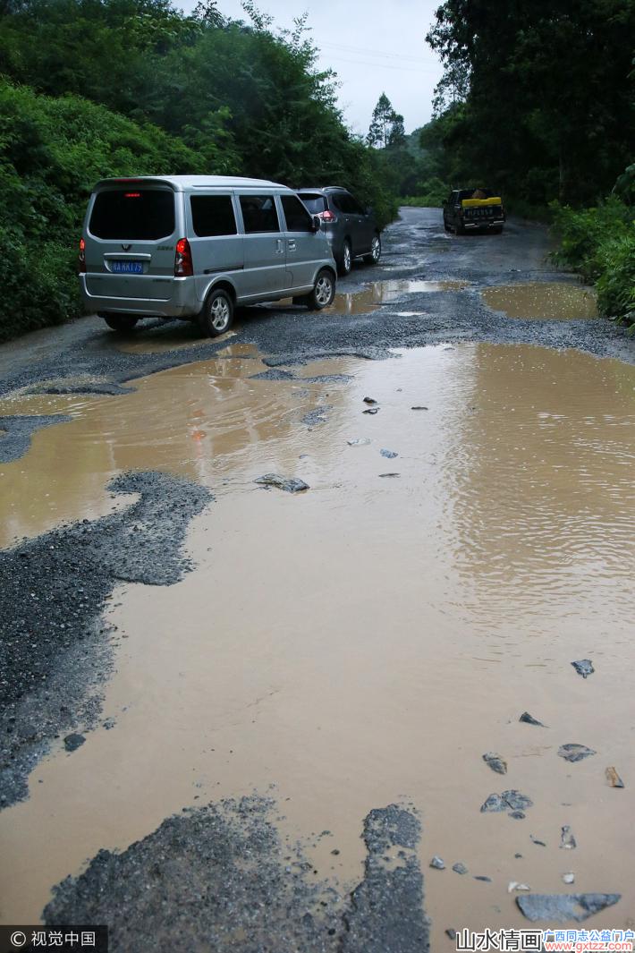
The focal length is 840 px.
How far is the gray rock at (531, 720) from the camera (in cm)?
343.8
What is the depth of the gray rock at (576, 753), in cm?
324.6
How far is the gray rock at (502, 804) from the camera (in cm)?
298.8
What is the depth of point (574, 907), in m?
2.572
